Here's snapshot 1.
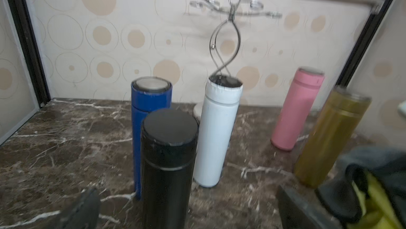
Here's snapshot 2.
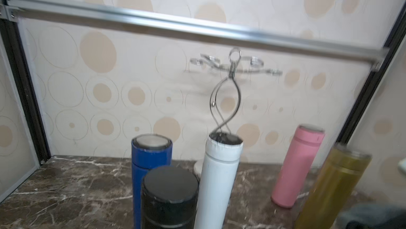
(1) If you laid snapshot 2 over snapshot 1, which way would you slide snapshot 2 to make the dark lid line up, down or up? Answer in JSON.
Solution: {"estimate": "up"}
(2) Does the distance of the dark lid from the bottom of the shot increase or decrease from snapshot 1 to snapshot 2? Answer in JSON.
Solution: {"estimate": "decrease"}
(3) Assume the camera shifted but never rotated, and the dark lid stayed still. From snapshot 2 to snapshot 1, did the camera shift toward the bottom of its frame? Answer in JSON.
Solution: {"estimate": "yes"}
